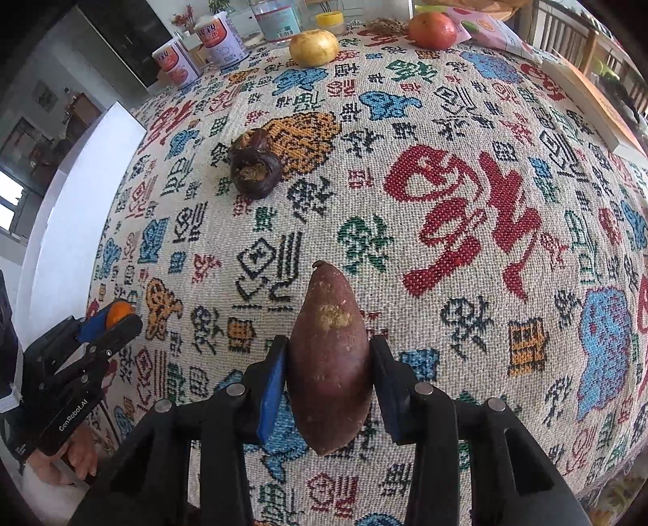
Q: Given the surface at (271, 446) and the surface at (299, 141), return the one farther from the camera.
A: the surface at (299, 141)
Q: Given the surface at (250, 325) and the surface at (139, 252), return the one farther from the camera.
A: the surface at (139, 252)
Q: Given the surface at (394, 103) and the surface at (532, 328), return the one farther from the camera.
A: the surface at (394, 103)
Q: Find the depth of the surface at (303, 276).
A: 6.3 inches
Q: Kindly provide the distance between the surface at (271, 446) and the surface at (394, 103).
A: 11.7 inches
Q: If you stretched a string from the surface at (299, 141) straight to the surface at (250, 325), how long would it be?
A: 6.2 inches
